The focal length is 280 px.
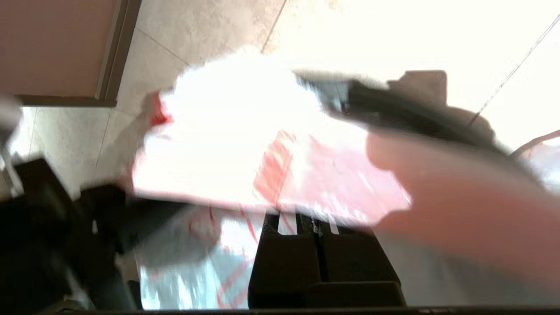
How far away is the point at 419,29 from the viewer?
340 millimetres

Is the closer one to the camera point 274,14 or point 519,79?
point 519,79

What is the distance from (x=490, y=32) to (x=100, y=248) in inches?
16.24

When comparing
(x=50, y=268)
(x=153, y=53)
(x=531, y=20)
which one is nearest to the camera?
(x=50, y=268)

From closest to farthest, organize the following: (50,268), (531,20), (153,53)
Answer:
(50,268) → (531,20) → (153,53)

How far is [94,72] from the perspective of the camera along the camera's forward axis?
53.7cm

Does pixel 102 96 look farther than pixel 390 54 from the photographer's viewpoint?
Yes

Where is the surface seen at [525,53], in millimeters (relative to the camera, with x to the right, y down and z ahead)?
(262, -111, 298)

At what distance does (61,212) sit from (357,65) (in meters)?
0.352

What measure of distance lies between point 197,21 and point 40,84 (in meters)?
0.282

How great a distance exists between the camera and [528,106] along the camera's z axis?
0.303m

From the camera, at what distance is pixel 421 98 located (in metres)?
0.349

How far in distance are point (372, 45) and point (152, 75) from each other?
41.5 centimetres

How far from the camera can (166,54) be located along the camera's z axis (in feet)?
1.745

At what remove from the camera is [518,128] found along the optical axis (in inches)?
12.17

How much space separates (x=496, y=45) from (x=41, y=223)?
16.92 inches

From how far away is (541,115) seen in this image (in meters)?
0.299

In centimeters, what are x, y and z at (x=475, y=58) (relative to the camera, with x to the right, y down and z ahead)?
(22.3, -11.2, 31.8)

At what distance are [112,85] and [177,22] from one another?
0.207 m

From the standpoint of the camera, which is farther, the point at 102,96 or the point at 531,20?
the point at 102,96

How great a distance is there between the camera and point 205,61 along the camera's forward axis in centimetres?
49.9

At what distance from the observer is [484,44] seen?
31.3 centimetres

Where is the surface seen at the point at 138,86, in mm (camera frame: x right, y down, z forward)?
(-287, -144, 576)
